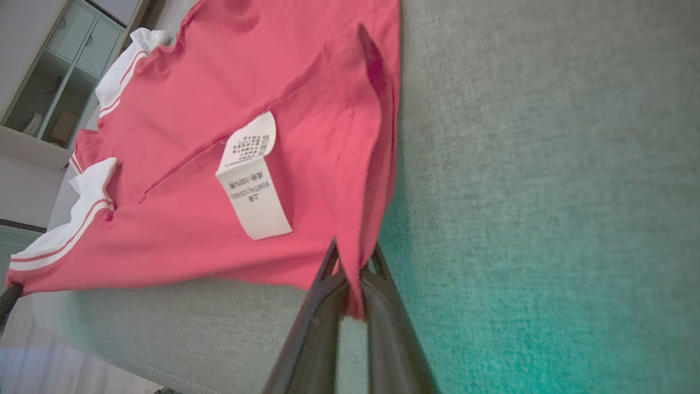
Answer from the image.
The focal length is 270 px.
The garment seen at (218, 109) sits 6.7 inches from the camera.
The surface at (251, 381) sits 5.4 inches from the camera.
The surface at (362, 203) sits 3.6 inches from the camera.
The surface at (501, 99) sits 3.7 inches from the camera.
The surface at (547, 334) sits 3.2 inches from the camera.
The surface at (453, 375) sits 3.7 inches from the camera.
